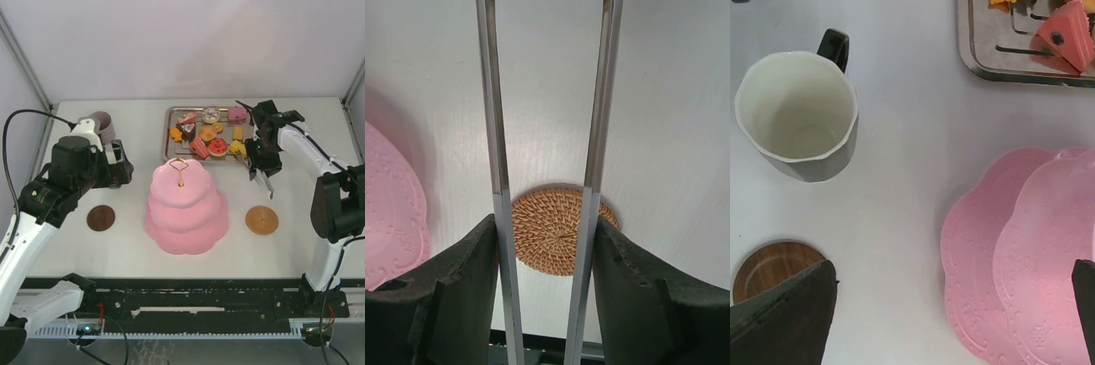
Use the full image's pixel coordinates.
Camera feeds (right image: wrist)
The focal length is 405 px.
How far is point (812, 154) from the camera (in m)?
0.390
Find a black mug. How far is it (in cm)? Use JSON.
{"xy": [800, 116], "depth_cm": 36.9}
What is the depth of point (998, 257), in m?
0.307
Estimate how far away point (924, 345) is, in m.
0.399
